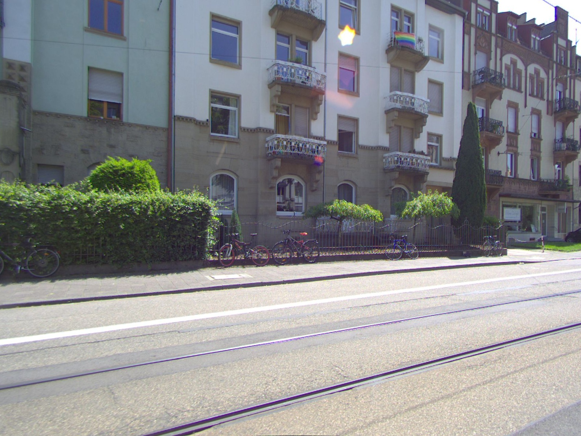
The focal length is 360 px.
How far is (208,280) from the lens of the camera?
332 inches

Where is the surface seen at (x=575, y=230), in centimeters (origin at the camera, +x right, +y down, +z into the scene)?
(2278, 94, 2805)

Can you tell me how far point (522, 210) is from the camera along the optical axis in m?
34.1

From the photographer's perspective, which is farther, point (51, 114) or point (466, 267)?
point (51, 114)

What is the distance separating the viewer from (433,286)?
807 centimetres

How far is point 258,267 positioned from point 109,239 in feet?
13.3

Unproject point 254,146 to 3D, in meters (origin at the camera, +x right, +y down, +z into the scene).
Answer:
(-1.82, -3.41, 17.87)

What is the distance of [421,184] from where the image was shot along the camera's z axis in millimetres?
23442

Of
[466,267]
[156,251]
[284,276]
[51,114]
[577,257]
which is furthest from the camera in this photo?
[577,257]

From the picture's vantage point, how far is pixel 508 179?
2852 cm

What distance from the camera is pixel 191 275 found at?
8906 mm

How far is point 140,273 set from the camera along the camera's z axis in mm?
9021

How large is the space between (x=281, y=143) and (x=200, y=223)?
30.5 feet

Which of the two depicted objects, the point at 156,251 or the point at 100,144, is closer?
the point at 156,251

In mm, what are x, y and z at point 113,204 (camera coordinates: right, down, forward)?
(-4691, -352, 9595)

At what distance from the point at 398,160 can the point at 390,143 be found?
5.04ft

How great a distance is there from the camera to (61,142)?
14.1 metres

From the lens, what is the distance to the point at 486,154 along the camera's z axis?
27.1 meters

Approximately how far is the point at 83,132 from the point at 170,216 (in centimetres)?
717

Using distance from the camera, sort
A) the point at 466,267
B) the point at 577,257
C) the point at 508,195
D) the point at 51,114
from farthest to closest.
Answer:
1. the point at 508,195
2. the point at 577,257
3. the point at 51,114
4. the point at 466,267

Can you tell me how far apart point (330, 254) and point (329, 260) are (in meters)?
0.93

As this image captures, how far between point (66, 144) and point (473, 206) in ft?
60.1

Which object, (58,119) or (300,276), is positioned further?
(58,119)
